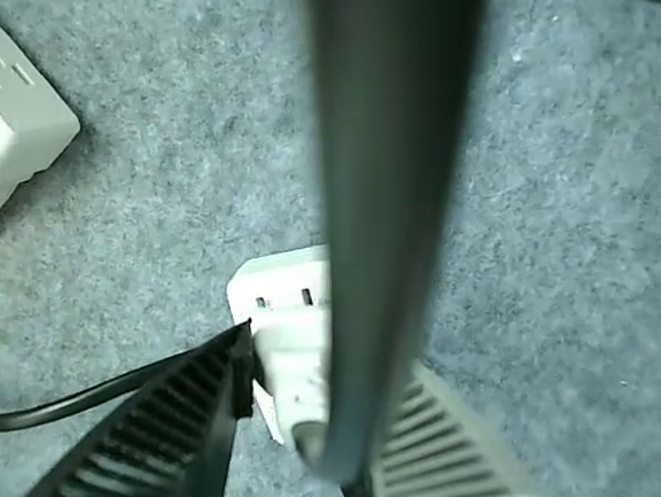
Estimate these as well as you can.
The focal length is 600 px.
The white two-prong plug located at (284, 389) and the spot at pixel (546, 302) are 8 cm apart.
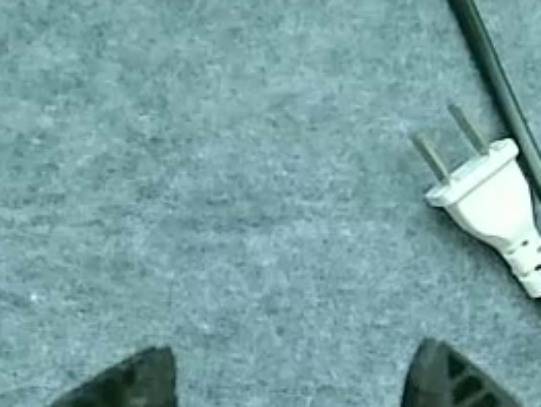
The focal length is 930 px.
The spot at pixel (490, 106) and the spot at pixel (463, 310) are 5 cm apart.
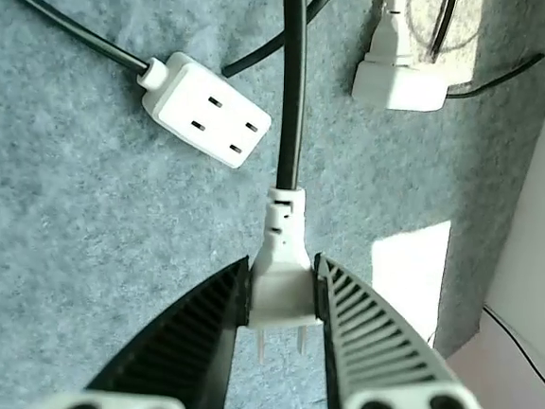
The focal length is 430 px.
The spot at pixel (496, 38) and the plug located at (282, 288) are 26 cm apart.
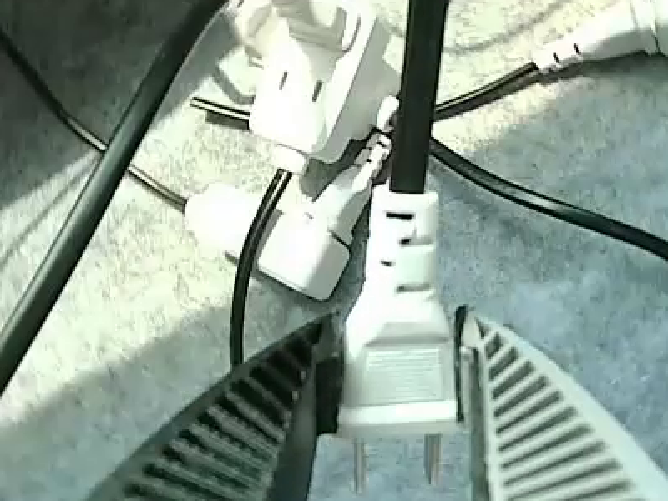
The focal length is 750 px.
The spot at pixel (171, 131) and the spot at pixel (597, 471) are 23 cm apart.
